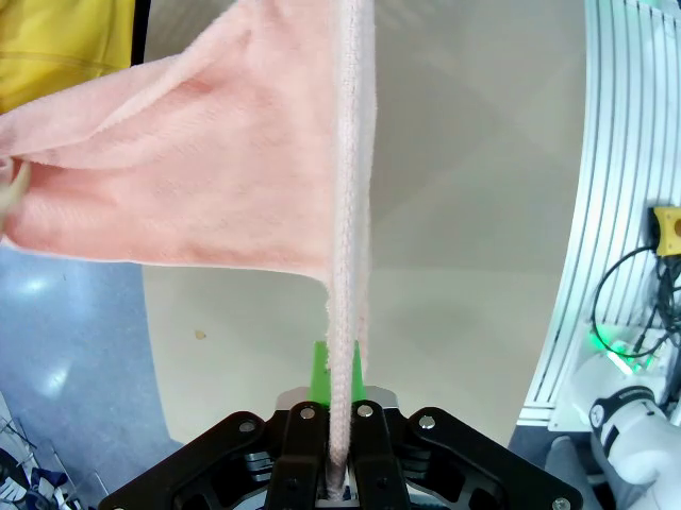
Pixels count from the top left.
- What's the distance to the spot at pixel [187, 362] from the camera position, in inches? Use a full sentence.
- From where the picture was taken, the spot at pixel [187, 362] is about 23.0 in away.
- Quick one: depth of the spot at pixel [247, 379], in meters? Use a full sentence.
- From the lens, the spot at pixel [247, 379] is about 0.569 m away.
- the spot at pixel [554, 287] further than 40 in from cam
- No.
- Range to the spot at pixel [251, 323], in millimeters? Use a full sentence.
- The spot at pixel [251, 323] has a depth from the camera of 539 mm.
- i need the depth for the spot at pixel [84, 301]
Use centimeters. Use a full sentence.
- From the viewpoint of this photo, the spot at pixel [84, 301] is 173.0 cm away.
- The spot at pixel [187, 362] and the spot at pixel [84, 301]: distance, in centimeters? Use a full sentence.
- The spot at pixel [84, 301] lies at a distance from the spot at pixel [187, 362] of about 159.2 cm.
